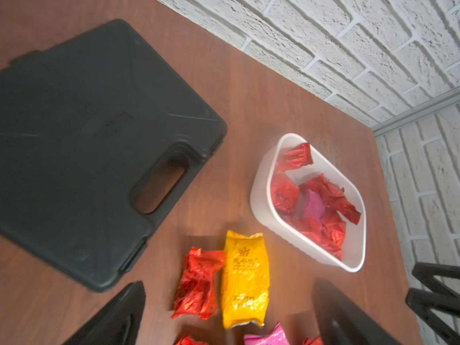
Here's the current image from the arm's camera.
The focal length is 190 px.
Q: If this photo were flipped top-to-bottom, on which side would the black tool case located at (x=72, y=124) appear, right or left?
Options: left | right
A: left
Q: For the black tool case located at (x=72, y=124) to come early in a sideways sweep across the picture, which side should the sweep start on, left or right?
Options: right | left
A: left
